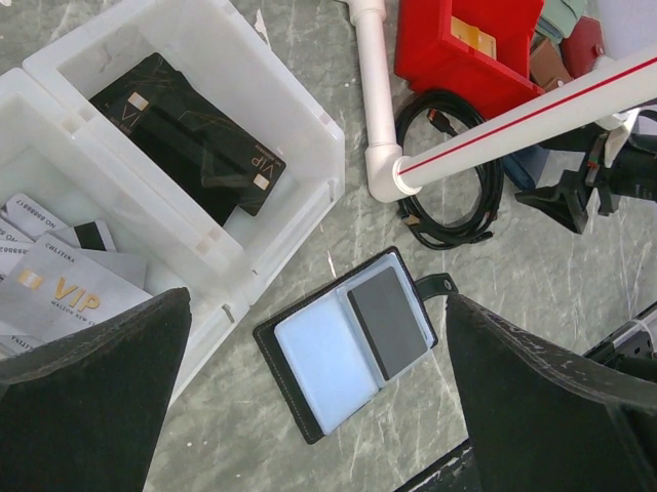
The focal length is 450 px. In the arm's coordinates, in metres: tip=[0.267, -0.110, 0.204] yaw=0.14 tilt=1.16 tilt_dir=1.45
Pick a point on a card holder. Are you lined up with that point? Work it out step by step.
Card holder: pixel (315, 312)
Spot straight below the gripper: (202, 317)
Error right in the picture ≈ 0.098 m
Error up in the picture ≈ 0.009 m
Picture right, in the arm's axes = (cos(yaw), sin(yaw)) = (cos(0.14), sin(0.14)) = (0.990, 0.140)
Picture up, in the arm's axes = (-sin(yaw), cos(yaw)) = (-0.140, 0.990)
Move = error right × picture right + error up × picture up = 0.098 × (0.990, 0.140) + 0.009 × (-0.140, 0.990) = (0.096, 0.023) m
Target = tip + move = (0.267, -0.110) + (0.096, 0.023) = (0.363, -0.087) m
Length of the move = √(0.096² + 0.023²) = 0.099 m
Lined up (within 0.02 m)? 0.099 ≥ 0.02, so no
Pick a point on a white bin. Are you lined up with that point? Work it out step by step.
White bin: pixel (23, 140)
Spot straight below the gripper: (202, 317)
Error right in the picture ≈ -0.107 m
Error up in the picture ≈ 0.098 m
Picture right, in the arm's axes = (cos(yaw), sin(yaw)) = (cos(0.14), sin(0.14)) = (0.990, 0.140)
Picture up, in the arm's axes = (-sin(yaw), cos(yaw)) = (-0.140, 0.990)
Move = error right × picture right + error up × picture up = -0.107 × (0.990, 0.140) + 0.098 × (-0.140, 0.990) = (-0.120, 0.082) m
Target = tip + move = (0.267, -0.110) + (-0.120, 0.082) = (0.147, -0.028) m
Length of the move = √((-0.120)² + 0.082²) = 0.145 m
Lined up (within 0.02 m)? 0.145 ≥ 0.02, so no
